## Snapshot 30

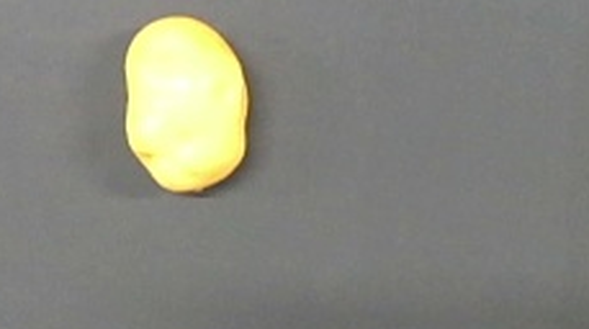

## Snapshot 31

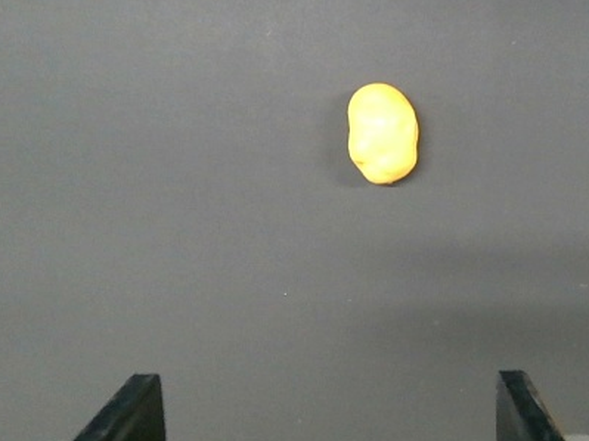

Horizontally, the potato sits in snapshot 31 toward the right.
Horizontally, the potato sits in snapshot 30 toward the left.
